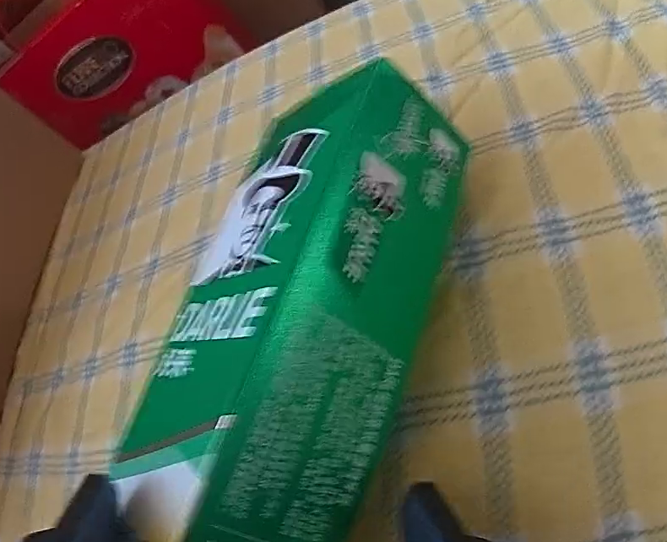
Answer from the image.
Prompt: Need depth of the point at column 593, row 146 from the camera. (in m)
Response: 0.159

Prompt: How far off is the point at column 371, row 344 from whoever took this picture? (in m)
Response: 0.119

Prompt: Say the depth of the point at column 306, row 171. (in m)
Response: 0.136

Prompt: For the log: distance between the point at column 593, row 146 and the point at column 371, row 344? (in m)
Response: 0.109

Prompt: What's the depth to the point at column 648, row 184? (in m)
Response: 0.142

